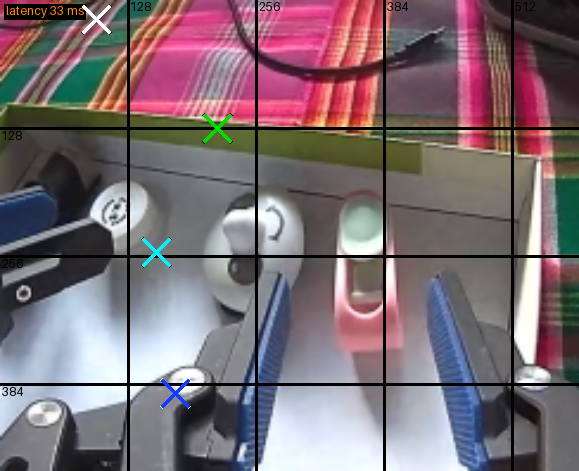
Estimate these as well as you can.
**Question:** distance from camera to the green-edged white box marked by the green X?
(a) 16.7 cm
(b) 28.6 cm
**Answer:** (a)

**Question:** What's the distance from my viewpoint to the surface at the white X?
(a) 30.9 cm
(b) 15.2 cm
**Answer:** (a)

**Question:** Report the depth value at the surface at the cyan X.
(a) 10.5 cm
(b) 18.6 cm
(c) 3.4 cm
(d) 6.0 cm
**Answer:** (b)

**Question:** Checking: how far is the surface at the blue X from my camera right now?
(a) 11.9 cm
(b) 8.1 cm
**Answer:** (b)

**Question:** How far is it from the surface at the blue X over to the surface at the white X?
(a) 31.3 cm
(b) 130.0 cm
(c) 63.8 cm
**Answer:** (a)

